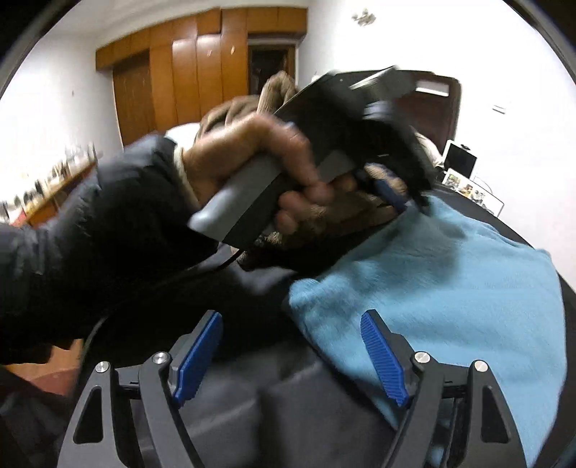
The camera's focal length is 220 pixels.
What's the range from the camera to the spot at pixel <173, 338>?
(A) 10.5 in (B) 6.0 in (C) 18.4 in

B

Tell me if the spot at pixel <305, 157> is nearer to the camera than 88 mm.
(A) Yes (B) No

B

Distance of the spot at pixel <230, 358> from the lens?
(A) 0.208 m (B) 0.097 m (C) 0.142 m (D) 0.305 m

C

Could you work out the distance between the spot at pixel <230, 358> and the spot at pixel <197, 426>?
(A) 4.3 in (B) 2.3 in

B

